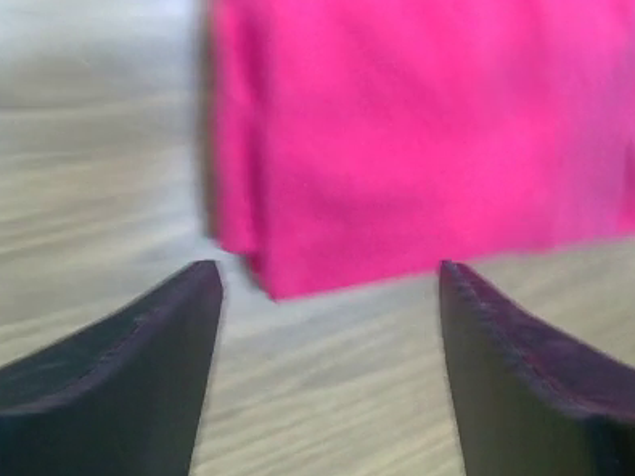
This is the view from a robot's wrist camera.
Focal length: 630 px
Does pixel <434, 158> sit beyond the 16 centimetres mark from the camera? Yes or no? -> yes
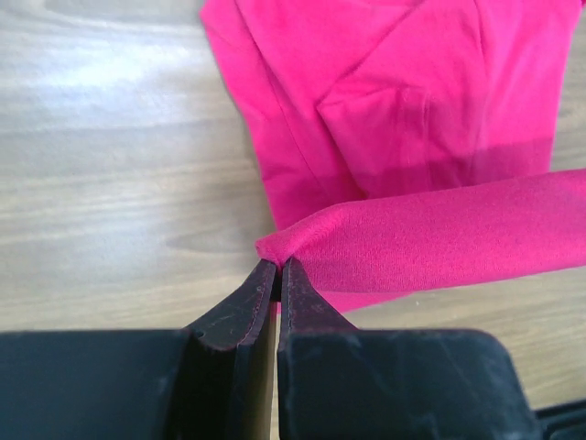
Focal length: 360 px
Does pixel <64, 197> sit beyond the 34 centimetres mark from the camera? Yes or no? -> no
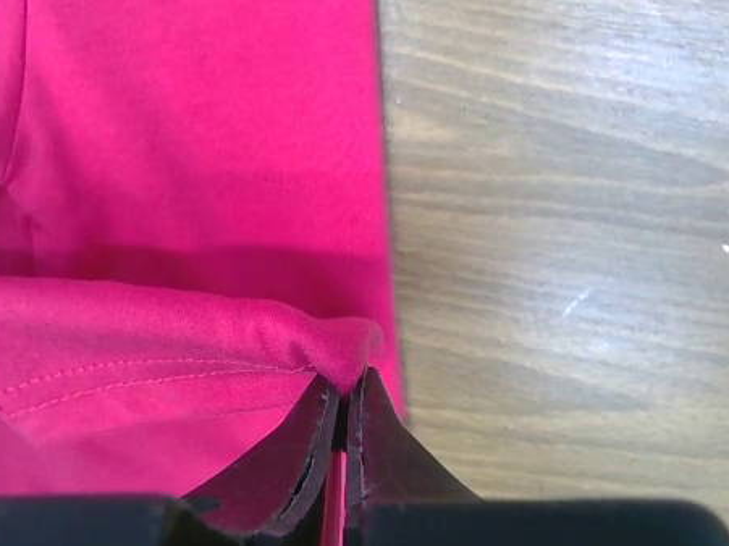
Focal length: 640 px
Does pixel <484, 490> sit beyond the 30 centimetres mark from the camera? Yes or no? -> no
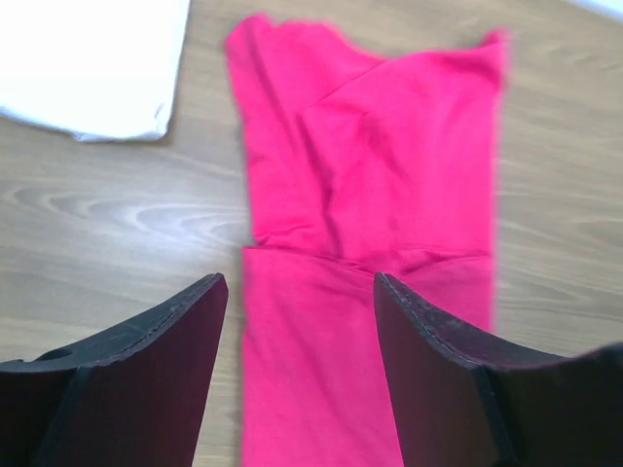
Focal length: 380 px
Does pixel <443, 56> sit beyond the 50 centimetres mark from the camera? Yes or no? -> no
